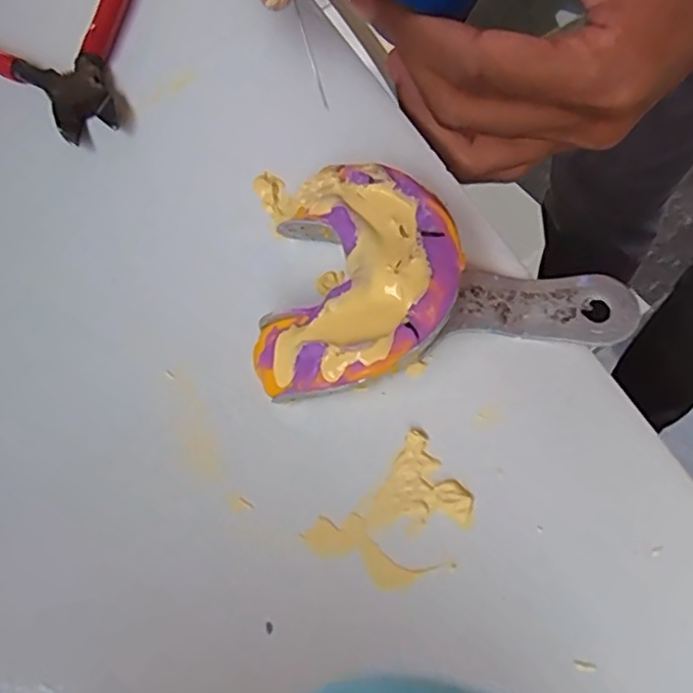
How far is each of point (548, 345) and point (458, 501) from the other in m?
0.05

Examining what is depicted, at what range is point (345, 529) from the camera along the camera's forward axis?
0.16 metres

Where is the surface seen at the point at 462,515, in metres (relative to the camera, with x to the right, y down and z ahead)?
(0.028, 0.039, 0.161)

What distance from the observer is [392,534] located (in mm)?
161

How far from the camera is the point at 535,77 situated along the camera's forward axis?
187 millimetres

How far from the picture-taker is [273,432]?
172 millimetres

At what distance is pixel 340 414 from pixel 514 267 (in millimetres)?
66

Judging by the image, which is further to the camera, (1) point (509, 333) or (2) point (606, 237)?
(2) point (606, 237)

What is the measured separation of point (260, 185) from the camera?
0.677 feet

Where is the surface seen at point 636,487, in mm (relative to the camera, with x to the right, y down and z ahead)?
(69, 32, 160)

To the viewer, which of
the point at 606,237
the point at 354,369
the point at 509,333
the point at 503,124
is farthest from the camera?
the point at 606,237

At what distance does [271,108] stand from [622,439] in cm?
15.9

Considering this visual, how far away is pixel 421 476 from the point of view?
16.5 cm

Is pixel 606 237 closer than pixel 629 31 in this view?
No

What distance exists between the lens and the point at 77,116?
22.0 centimetres

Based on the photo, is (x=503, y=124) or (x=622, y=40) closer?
(x=622, y=40)

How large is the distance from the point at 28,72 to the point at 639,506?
241 mm

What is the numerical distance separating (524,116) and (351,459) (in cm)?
12.4

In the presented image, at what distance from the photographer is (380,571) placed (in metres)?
0.16

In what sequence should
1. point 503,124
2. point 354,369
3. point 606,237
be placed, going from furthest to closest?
point 606,237 → point 503,124 → point 354,369

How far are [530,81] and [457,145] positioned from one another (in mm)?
45

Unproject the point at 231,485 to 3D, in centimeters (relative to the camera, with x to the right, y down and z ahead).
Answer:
(-2.9, 3.3, 16.8)

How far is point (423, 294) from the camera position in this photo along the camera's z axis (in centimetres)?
16.1
